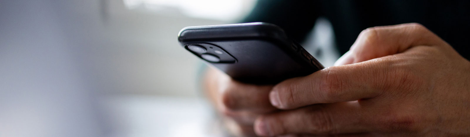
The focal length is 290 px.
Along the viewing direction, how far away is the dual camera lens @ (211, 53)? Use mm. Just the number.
236
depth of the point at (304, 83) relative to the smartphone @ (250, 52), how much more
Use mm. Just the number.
38
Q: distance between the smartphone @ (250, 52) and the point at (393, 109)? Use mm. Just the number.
135
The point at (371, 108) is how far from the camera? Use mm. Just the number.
253
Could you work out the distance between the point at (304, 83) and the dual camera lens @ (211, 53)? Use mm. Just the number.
85
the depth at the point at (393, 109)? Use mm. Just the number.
247
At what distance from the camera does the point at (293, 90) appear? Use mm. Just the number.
266
